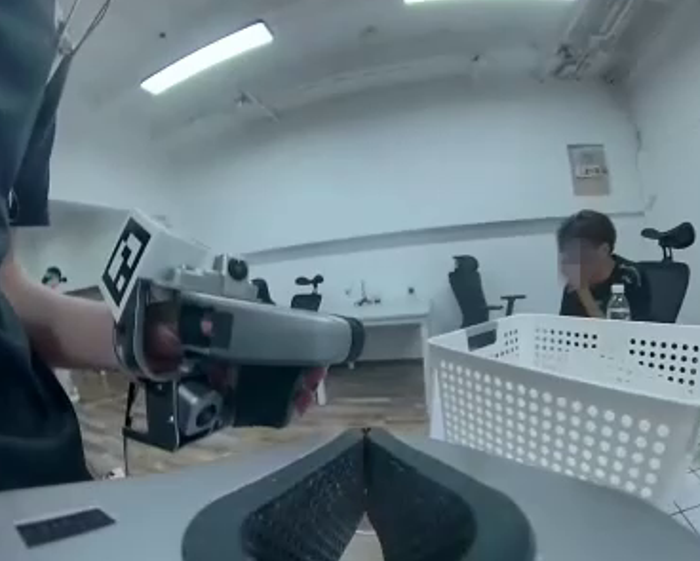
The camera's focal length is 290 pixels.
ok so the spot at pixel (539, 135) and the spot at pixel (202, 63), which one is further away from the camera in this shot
The spot at pixel (539, 135)
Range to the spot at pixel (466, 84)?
Around 8.9 ft
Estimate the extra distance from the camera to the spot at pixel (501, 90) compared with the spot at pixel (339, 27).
Around 1.6 ft
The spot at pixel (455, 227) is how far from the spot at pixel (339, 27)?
Around 7.4 ft
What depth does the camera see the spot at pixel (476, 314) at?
Around 8.4 ft
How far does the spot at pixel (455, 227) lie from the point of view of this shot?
Around 9.5 ft
